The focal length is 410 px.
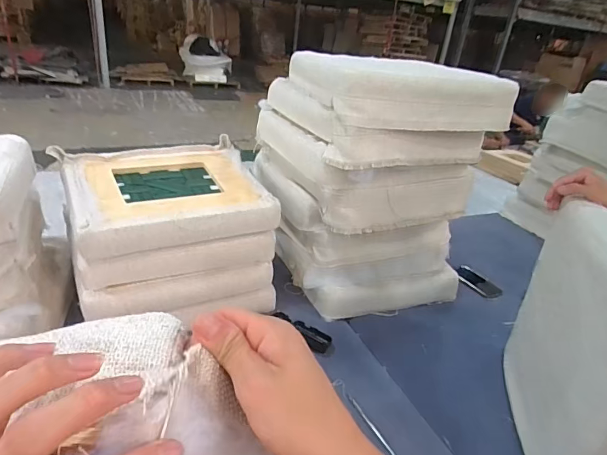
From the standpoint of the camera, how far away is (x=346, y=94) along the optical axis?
0.889 meters

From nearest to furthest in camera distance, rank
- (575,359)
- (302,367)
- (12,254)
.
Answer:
1. (302,367)
2. (575,359)
3. (12,254)

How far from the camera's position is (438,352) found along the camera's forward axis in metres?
1.115

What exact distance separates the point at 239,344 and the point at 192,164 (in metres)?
0.974

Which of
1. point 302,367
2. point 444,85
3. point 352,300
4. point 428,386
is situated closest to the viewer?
point 302,367

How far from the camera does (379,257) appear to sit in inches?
45.78

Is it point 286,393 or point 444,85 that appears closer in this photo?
point 286,393

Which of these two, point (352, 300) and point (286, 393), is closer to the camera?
point (286, 393)

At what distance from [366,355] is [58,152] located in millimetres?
917

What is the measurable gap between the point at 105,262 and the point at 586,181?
0.997 meters

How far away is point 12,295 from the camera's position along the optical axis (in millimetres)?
807

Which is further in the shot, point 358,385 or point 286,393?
point 358,385

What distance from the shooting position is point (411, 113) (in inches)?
36.15

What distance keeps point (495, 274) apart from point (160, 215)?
121.3cm

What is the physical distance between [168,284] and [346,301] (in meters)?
0.496

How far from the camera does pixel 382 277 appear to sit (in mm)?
1188

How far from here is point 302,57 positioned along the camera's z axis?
1161 millimetres

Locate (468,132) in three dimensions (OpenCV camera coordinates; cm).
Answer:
(41.0, -23.6, 103.6)

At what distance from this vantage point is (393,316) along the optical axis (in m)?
1.215

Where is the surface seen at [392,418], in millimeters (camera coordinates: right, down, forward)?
(186, 397, 861)

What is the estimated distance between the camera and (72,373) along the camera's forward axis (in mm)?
206

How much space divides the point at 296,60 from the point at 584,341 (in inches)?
37.76

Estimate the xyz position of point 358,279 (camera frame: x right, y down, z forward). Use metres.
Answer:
(0.155, 0.146, 1.168)
